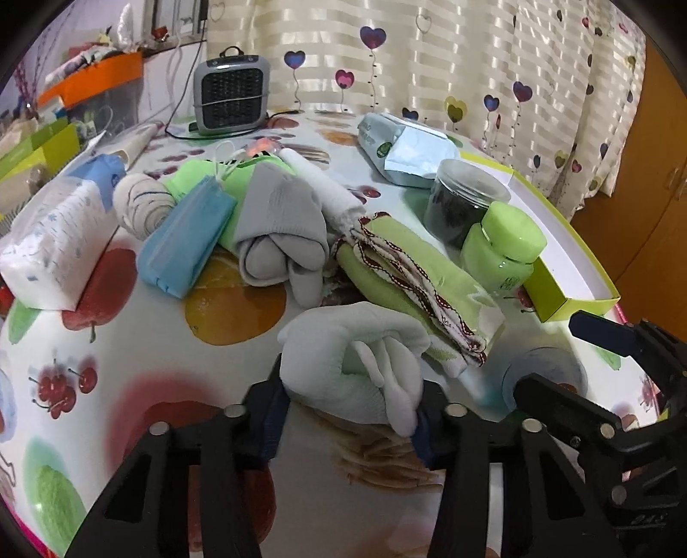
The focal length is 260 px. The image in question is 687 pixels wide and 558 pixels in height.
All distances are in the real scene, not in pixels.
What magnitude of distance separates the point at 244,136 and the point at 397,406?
41.2 centimetres

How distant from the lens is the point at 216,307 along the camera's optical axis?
0.147m

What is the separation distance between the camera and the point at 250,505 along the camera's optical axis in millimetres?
84

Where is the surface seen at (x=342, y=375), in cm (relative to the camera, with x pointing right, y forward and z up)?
(0.0, 9.2, -3.0)

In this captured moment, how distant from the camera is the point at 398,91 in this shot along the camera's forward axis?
0.505m

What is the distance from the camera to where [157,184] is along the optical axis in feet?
0.512

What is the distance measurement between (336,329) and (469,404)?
0.098 metres

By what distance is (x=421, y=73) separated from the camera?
454mm

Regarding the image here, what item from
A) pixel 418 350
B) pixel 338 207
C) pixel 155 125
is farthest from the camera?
pixel 155 125

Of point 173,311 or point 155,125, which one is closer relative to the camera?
point 173,311

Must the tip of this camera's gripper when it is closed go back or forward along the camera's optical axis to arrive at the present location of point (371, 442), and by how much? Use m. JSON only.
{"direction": "back", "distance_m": 0.019}

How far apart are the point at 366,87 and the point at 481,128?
1.055 feet

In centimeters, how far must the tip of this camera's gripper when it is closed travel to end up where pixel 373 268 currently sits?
5.3

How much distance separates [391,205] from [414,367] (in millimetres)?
189

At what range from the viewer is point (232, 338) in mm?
136

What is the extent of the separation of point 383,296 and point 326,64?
1.896 feet

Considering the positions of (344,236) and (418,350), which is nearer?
(418,350)

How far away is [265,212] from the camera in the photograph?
13.6 cm

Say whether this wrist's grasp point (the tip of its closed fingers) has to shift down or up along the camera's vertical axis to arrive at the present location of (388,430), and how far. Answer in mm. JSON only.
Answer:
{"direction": "down", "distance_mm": 33}

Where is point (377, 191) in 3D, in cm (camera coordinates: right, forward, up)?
(3.6, 26.1, 10.5)

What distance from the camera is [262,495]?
0.088m

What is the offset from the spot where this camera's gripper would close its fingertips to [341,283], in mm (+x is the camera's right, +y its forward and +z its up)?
(-1, 43, 40)

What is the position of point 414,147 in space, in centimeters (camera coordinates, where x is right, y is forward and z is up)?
(7.4, 24.0, 15.1)

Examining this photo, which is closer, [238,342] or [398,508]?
[398,508]

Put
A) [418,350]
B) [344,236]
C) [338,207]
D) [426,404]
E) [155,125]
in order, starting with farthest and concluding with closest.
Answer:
[155,125]
[338,207]
[344,236]
[418,350]
[426,404]

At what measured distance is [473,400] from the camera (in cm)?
13.1

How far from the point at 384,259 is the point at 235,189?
127mm
